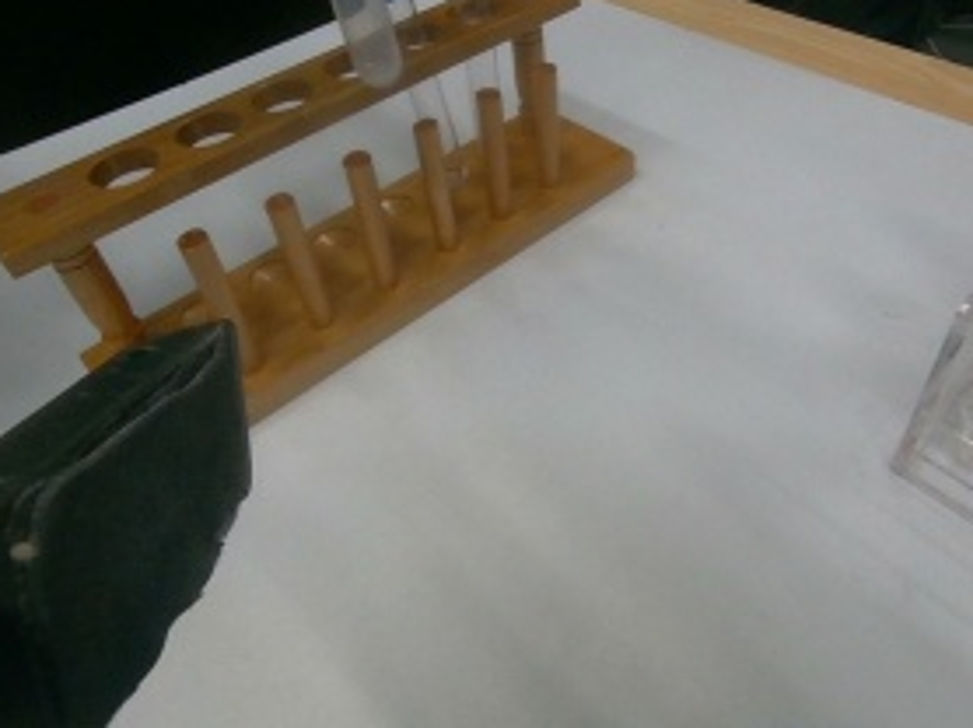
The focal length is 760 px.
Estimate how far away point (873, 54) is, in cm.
48.0
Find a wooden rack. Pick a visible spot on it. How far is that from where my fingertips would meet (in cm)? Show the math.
Where the fingertips would meet: pixel (598, 351), depth ≈ 11.2 cm
Wooden rack: pixel (351, 274), depth ≈ 30.8 cm
Ahead = object depth − fingertip depth = 30.8 − 11.2 = 19.6 cm
Right of the fingertips ≈ -8.4 cm
Down from the fingertips ≈ -2.0 cm
Distance = √(ahead² + right² + down²) = √(19.6² + (-8.4)² + (-2.0)²) = 21.4 cm
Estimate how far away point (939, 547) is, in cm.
22.3
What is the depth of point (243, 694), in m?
0.207
